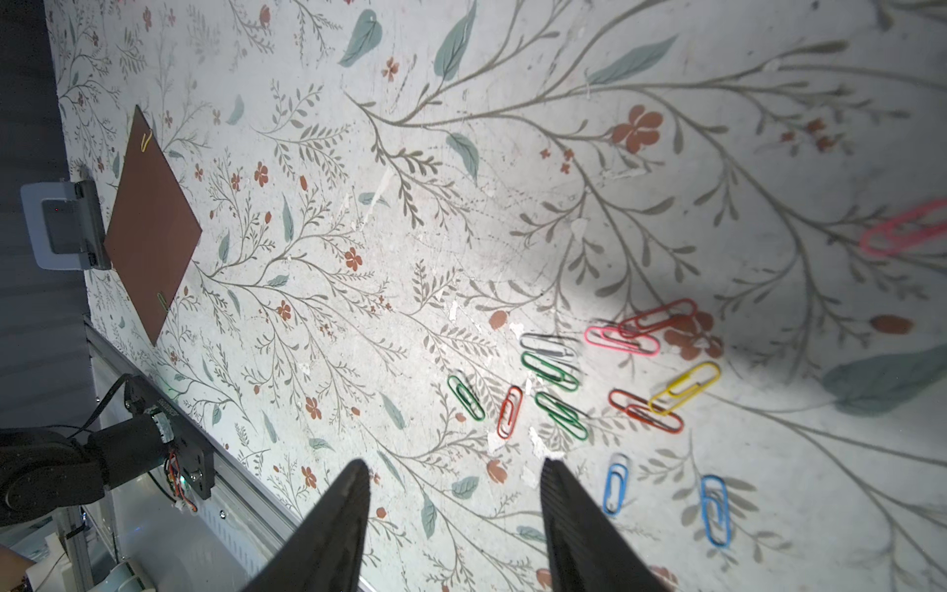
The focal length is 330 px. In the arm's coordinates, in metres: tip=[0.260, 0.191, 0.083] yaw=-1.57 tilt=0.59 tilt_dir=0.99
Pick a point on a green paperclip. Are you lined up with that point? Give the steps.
Green paperclip: pixel (560, 379)
Where the gripper would land: (537, 382)
Offset right in the image ~ 0.011 m
Offset up in the image ~ 0.004 m
Image right, in the arm's axes = (cos(yaw), sin(yaw)) = (cos(-1.57), sin(-1.57)) = (0.001, -1.000)
Image up, in the arm's axes = (-sin(yaw), cos(yaw)) = (1.000, 0.001)
Move = offset right * image right + offset up * image up = 0.011 * (0.001, -1.000) + 0.004 * (1.000, 0.001) = (0.004, -0.011) m
Target = tip + move = (0.260, 0.191) + (0.004, -0.011) = (0.264, 0.180) m
Length of the move = sqrt(0.004**2 + (-0.011)**2) = 0.012 m
Lined up (within 0.02 m)? 0.012 < 0.02, so yes
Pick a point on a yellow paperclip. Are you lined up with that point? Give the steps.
Yellow paperclip: pixel (698, 387)
Where the gripper would land: (537, 382)
Offset right in the image ~ 0.063 m
Offset up in the image ~ 0.012 m
Image right, in the arm's axes = (cos(yaw), sin(yaw)) = (cos(-1.57), sin(-1.57)) = (0.001, -1.000)
Image up, in the arm's axes = (-sin(yaw), cos(yaw)) = (1.000, 0.001)
Move = offset right * image right + offset up * image up = 0.063 * (0.001, -1.000) + 0.012 * (1.000, 0.001) = (0.012, -0.063) m
Target = tip + move = (0.260, 0.191) + (0.012, -0.063) = (0.272, 0.128) m
Length of the move = sqrt(0.012**2 + (-0.063)**2) = 0.064 m
Lined up (within 0.02 m)? 0.064 >= 0.02, so no
